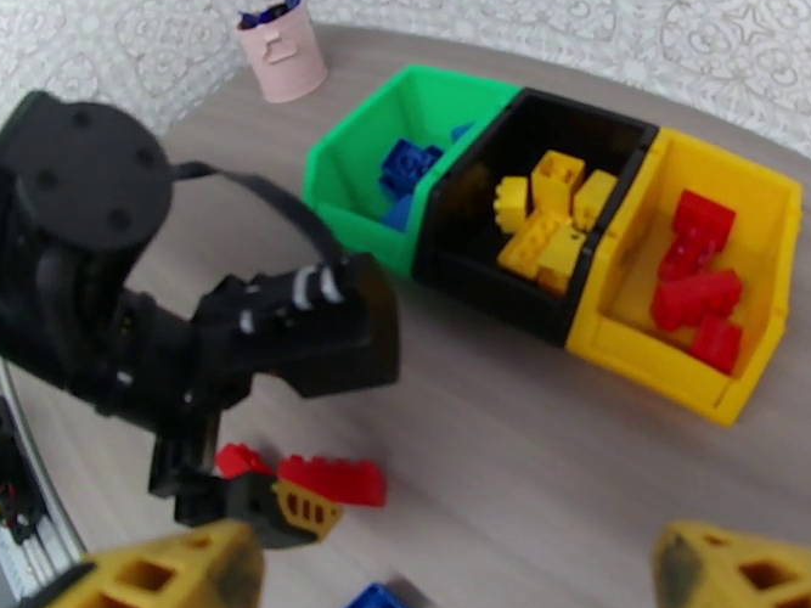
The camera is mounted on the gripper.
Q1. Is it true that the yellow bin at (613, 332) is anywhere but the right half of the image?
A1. No

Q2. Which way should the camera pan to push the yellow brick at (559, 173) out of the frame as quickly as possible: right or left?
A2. Left

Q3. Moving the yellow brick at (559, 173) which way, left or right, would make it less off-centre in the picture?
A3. Left

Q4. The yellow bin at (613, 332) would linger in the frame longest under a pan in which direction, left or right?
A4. Right

